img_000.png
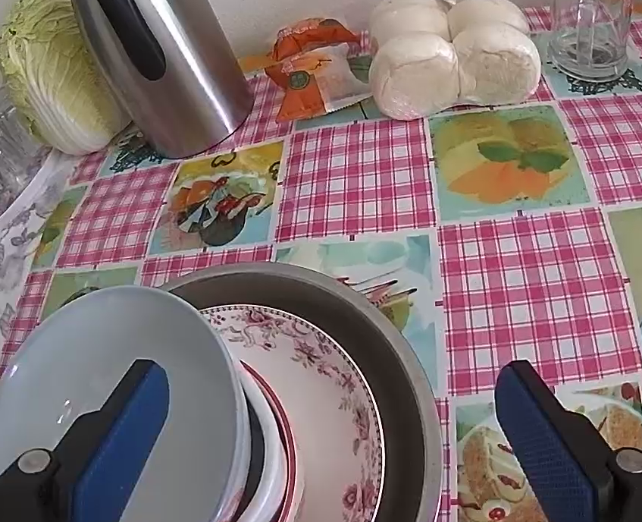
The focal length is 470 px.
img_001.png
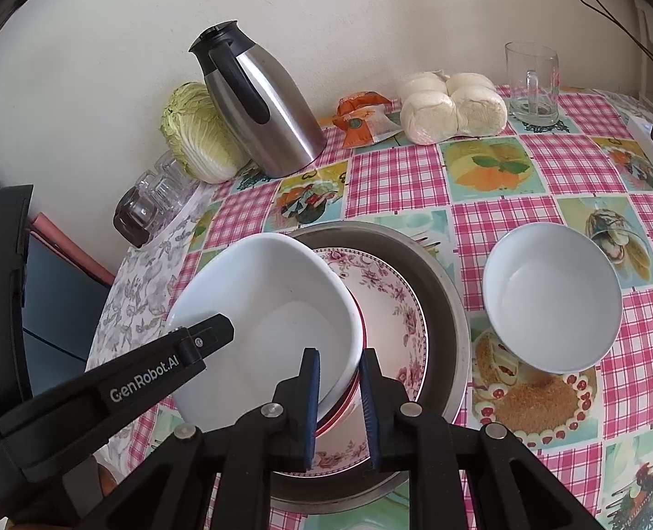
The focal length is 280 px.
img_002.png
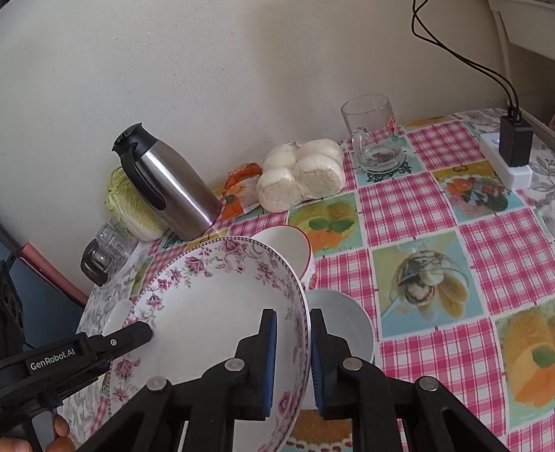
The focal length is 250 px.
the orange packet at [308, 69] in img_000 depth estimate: 404 mm.
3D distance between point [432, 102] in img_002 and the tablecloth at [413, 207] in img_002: 338 mm.
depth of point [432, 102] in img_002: 446 mm.
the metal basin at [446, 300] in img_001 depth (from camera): 170 mm.
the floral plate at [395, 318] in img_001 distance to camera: 200 mm.
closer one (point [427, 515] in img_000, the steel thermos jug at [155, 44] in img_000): Point [427, 515] in img_000.
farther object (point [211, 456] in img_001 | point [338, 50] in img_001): Point [338, 50] in img_001.
